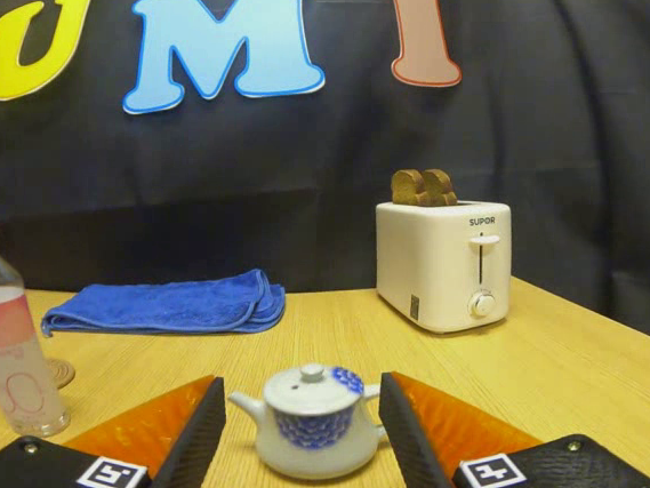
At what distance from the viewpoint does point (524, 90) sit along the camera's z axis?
61.2 centimetres

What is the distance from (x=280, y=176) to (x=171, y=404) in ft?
1.76

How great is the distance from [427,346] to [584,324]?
0.23m

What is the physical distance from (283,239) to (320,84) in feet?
1.05

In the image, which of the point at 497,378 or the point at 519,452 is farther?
the point at 497,378

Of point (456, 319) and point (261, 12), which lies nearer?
point (456, 319)

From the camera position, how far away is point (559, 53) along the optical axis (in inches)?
21.80

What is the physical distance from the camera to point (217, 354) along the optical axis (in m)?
0.41

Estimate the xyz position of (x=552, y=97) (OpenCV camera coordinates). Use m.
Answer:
(0.477, -0.328, 0.586)

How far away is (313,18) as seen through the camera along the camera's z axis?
1.825 ft

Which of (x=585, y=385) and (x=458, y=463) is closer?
(x=458, y=463)

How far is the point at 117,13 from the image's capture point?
0.51m

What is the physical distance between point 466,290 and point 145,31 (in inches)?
29.13

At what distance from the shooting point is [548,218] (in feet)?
2.07

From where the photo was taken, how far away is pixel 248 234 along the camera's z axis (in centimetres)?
63.1

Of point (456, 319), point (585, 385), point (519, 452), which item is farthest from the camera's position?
point (456, 319)

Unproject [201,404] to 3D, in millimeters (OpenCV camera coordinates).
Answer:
(-45, 70, 121)

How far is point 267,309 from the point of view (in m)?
0.52

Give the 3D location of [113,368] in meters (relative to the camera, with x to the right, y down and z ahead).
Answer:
(-0.237, 0.167, 0.344)

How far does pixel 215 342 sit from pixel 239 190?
30.1 cm

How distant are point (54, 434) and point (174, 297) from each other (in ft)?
1.14

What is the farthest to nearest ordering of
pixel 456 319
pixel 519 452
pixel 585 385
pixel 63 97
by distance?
1. pixel 63 97
2. pixel 456 319
3. pixel 585 385
4. pixel 519 452

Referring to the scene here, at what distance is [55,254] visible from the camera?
591mm
